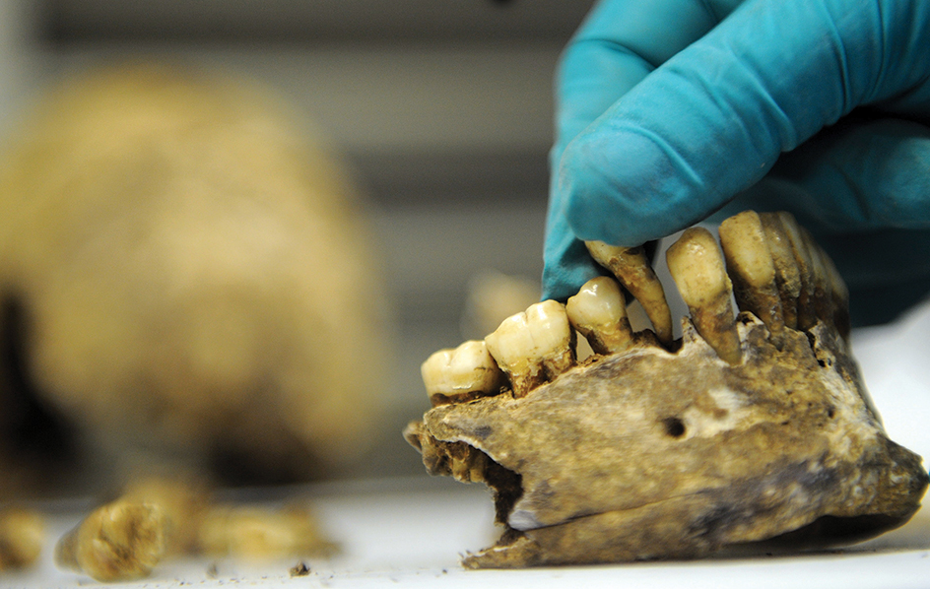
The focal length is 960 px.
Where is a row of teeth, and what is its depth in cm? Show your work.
Location: (701, 282)
Edges: (424, 373), (829, 258)
Size in pixels = sqrt((829 - 424)^2 + (373 - 258)^2) = 421 px
Physical size: about 4.9 cm
Depth = focal length * physical size / size in pixels = 960 * 4.9 / 421 = 11.2 cm
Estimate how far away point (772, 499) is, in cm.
10.5
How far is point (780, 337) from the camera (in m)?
0.111
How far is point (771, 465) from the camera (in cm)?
10.4
